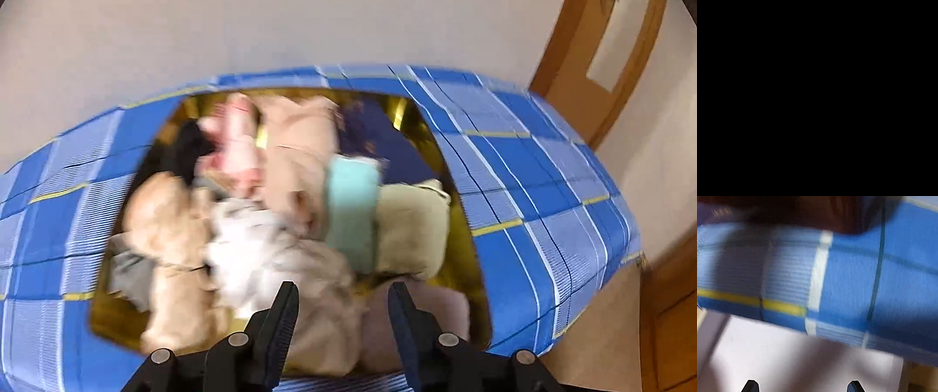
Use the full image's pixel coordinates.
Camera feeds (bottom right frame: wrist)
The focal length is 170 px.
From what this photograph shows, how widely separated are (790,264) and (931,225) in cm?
10.8

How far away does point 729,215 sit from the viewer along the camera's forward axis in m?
0.14

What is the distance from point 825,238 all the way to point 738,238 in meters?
0.07

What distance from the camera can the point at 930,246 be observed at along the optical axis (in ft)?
0.30

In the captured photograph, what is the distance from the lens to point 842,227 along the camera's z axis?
105 mm

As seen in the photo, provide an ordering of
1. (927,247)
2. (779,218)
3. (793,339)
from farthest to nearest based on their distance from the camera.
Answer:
(793,339)
(779,218)
(927,247)

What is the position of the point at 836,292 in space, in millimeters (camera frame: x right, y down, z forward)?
(11, -1, 101)

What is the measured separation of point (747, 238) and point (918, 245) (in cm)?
11.9

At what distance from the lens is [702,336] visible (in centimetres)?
31.5

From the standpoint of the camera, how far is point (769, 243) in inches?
4.53

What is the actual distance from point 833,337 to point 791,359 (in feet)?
0.74

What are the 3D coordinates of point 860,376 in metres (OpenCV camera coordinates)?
(0.078, 0.140, 0.273)

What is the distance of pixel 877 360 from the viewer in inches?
11.25

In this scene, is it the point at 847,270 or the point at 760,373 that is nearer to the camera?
the point at 847,270

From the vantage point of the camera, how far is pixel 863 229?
0.10 m

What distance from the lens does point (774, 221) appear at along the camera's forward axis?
0.403 feet

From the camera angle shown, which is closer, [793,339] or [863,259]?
[863,259]
